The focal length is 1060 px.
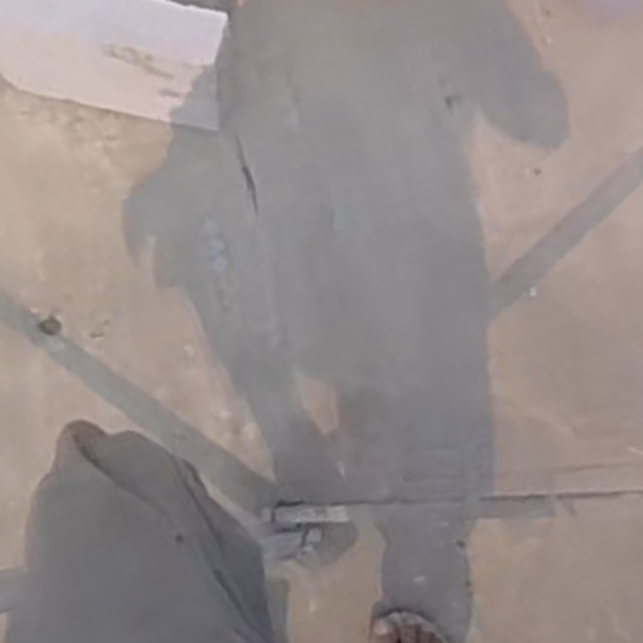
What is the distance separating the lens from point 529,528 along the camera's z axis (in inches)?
53.83

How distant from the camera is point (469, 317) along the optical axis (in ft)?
4.67

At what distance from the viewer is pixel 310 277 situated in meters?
1.43

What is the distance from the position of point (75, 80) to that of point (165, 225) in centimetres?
22.3

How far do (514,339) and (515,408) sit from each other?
0.09 m

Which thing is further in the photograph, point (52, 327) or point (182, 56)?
point (52, 327)

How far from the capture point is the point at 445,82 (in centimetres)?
149.5

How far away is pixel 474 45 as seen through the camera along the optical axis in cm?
151.5

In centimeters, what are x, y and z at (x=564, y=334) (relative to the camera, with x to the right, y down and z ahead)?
(32.7, 1.7, 142.3)

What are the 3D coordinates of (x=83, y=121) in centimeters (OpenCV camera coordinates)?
(-32.9, -27.7, 146.9)

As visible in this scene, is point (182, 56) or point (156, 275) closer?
point (182, 56)

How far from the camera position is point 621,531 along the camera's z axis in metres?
1.37

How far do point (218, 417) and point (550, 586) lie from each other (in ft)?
1.56

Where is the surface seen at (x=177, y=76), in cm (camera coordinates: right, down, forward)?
(-17.9, -30.3, 131.0)

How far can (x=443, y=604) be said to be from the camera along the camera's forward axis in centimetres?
133.3

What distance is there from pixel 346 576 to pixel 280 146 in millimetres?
584

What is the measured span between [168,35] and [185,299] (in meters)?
0.35

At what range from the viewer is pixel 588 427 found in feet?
4.58

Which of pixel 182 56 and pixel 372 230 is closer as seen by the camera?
pixel 182 56

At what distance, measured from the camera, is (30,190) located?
144.4cm

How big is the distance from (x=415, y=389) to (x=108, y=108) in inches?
21.84
